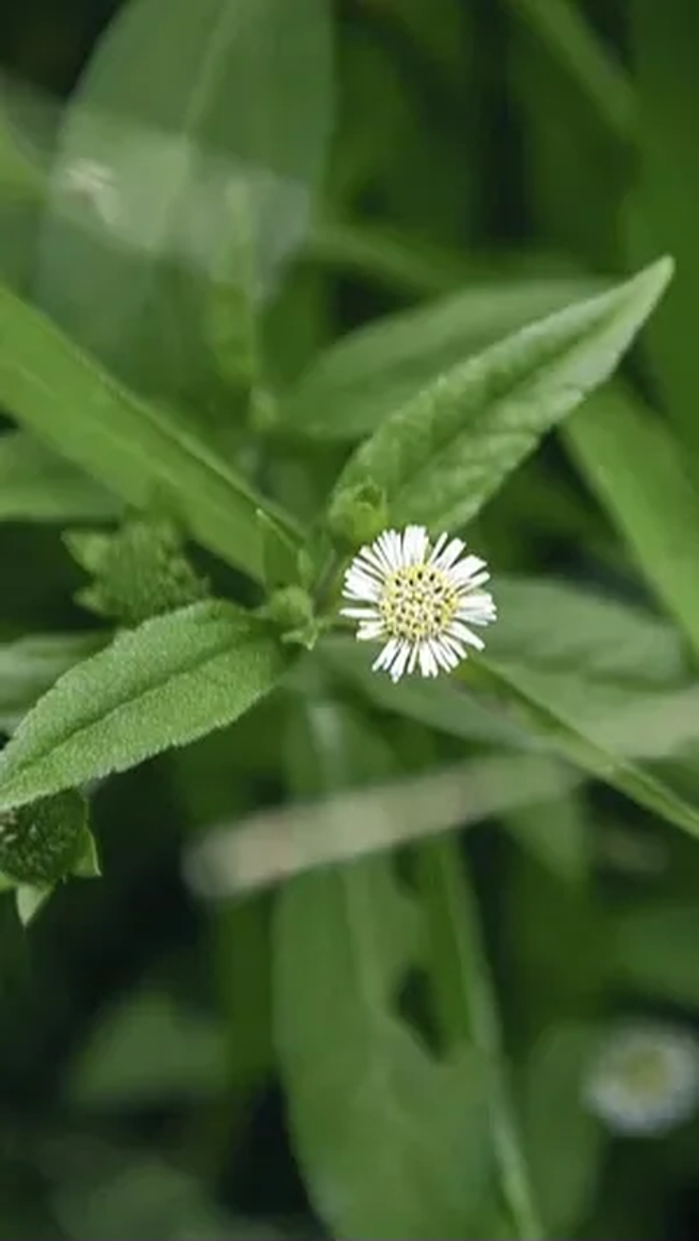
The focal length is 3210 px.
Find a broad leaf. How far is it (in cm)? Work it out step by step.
Position in the image: (498, 408)
Edges: (335, 493), (670, 274)
Apparent size = √((670 − 335)² + (493 − 274)²) = 400 px
Real size ≈ 2.3 cm
Depth = focal length × real size ÷ apparent size = 3210 × 2.3 ÷ 400 = 18.5 cm
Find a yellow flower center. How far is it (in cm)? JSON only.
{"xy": [418, 602], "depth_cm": 18.1}
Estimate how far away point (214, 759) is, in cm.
23.6
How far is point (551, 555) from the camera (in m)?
0.251
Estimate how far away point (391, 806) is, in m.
0.221
